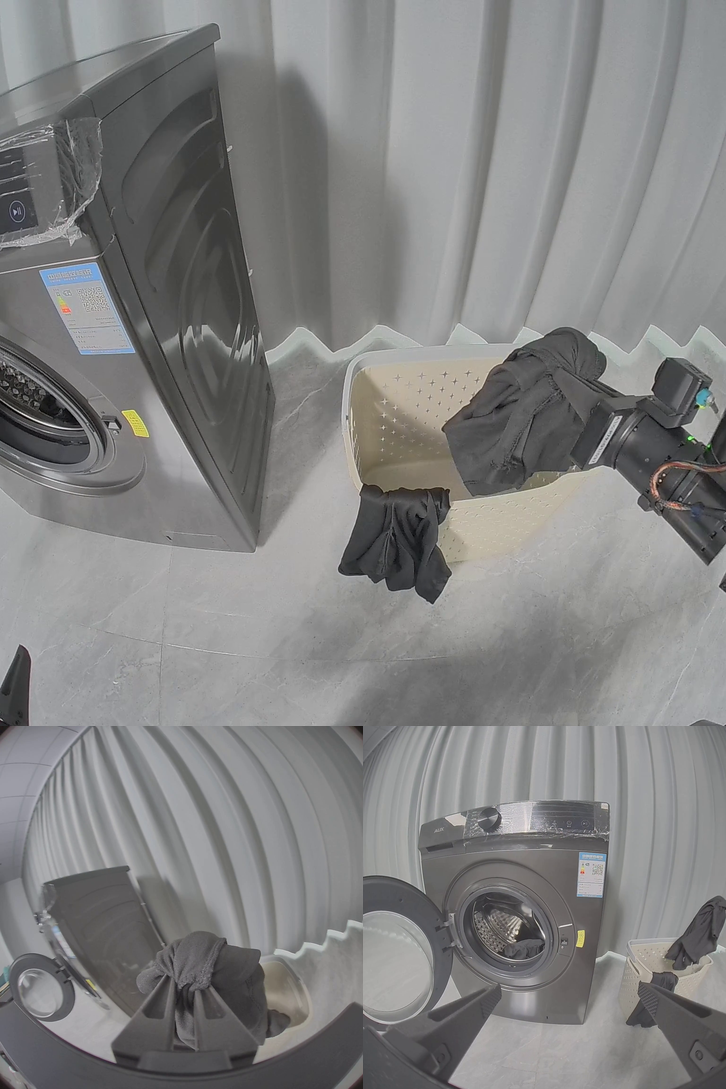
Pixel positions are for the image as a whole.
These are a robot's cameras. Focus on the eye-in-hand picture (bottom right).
Q: Estimate how far from the lens the surface at [443, 823] is. Round it. Tell me briefly.
A: 38 centimetres or so.
Q: Estimate the real-world distance between the surface at [517, 834] and the dark cloth at [521, 949]. Round it. Tell me briefly.
A: Approximately 48 centimetres.
Q: Which is closer: the surface at [598, 917], the dark cloth at [521, 949]? Answer in a sentence.
A: The surface at [598, 917] is nearer the lens.
Q: Is the surface at [467, 939] farther from the camera than the surface at [435, 912]?
A: yep
Q: Would you say the surface at [605, 972] is behind the surface at [517, 834], depth-wise, from the camera's view?
A: yep
